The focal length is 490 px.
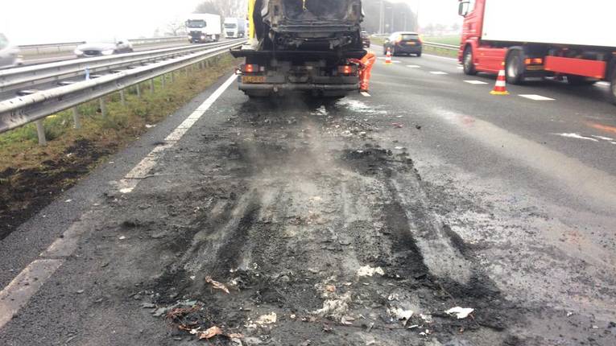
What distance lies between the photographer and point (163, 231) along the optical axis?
391 centimetres

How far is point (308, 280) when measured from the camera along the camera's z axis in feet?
10.4

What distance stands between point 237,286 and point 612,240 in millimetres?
2944

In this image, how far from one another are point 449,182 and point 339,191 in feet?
4.23

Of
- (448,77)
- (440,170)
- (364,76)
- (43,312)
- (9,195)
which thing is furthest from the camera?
(448,77)

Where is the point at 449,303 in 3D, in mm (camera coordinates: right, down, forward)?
(845, 780, 2896)

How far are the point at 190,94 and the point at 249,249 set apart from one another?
9.21 metres

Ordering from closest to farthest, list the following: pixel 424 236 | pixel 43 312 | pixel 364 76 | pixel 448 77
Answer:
pixel 43 312, pixel 424 236, pixel 364 76, pixel 448 77

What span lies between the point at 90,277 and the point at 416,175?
142 inches

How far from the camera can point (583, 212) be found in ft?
14.7

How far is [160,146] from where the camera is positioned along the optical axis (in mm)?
6732

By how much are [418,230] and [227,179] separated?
2271 millimetres

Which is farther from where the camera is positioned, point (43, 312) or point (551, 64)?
point (551, 64)

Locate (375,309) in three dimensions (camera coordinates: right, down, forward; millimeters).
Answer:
(397, 801, 2851)

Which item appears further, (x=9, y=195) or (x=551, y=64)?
(x=551, y=64)

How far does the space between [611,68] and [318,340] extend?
480 inches

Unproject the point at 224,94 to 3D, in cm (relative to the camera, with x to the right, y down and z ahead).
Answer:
(-211, -198, 1227)

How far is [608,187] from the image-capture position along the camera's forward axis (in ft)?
17.1

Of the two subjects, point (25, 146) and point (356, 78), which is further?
point (356, 78)

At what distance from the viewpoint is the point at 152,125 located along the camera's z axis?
829cm

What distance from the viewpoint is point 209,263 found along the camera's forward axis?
3.36 m

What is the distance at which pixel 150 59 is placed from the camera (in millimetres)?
15770

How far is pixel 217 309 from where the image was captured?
283 centimetres
